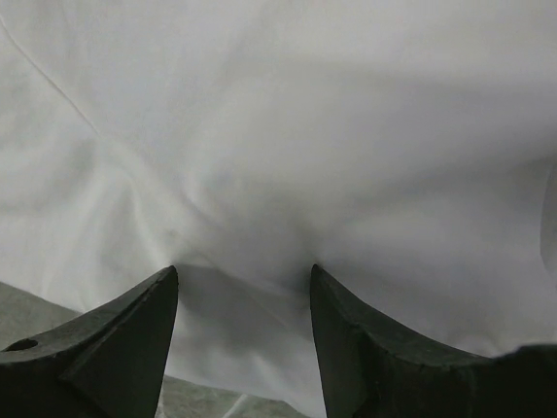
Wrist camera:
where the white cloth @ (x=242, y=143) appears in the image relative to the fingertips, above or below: Above.
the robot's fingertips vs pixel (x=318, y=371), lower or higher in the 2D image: Higher.
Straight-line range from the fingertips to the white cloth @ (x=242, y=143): 5.2 cm.
